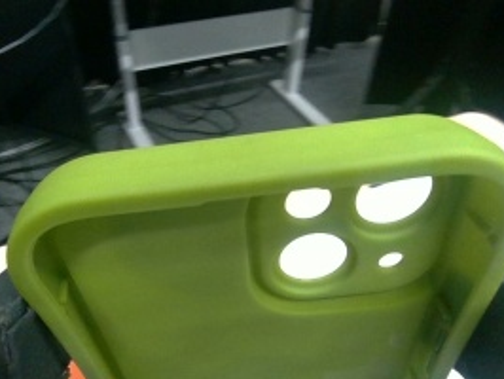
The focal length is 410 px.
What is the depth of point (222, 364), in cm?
9.2
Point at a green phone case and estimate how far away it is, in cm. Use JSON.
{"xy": [224, 332], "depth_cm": 8.6}
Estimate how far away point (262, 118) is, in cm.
178.6
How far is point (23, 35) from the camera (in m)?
1.229
